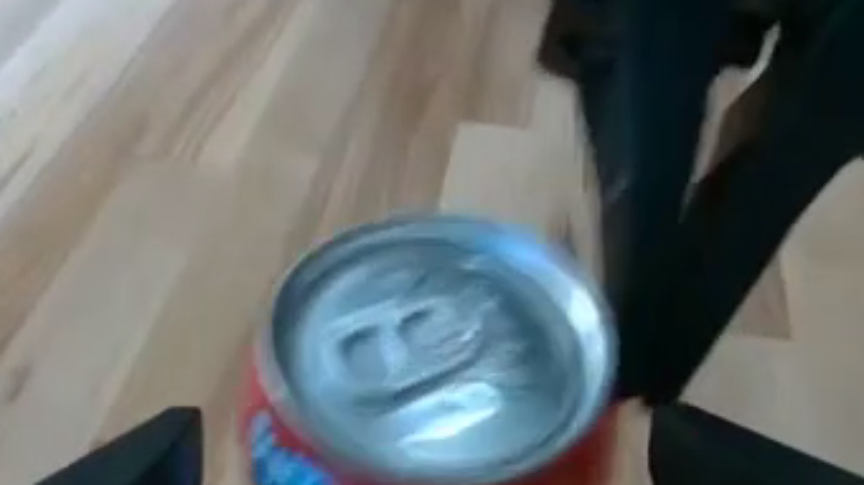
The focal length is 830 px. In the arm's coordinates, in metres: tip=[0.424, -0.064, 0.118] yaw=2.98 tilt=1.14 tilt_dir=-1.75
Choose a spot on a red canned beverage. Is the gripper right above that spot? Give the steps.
Red canned beverage: at (430, 420)
Spot straight below the gripper: (431, 470)
Gap right in the image ≈ 0.001 m
Gap up in the image ≈ 0.008 m
Image right, in the arm's axes = (cos(yaw), sin(yaw)) = (cos(2.98), sin(2.98)) = (-0.987, 0.161)
Image up, in the arm's axes = (-sin(yaw), cos(yaw)) = (-0.161, -0.987)
Move = gap right * image right + gap up * image up = 0.001 * (-0.987, 0.161) + 0.008 * (-0.161, -0.987) = (-0.002, -0.008) m
Goal = tip + move = (0.424, -0.064) + (-0.002, -0.008) = (0.422, -0.072) m
Distance to move = sqrt((-0.002)^2 + (-0.008)^2) = 0.008 m
Lined up (within 0.02 m)? 0.008 < 0.02, so yes
